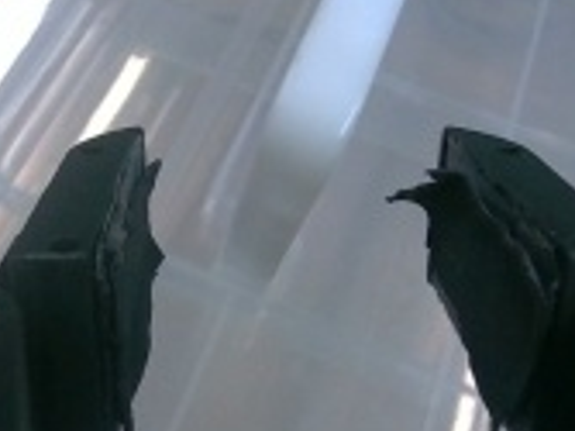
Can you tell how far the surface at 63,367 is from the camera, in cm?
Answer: 7.9 cm.
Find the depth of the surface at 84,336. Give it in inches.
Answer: Approximately 3.1 in.
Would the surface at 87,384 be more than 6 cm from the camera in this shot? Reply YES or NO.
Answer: YES
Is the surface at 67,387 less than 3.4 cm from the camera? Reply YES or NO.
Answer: NO
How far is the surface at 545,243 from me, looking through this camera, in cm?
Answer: The surface at 545,243 sits about 8.3 cm away.
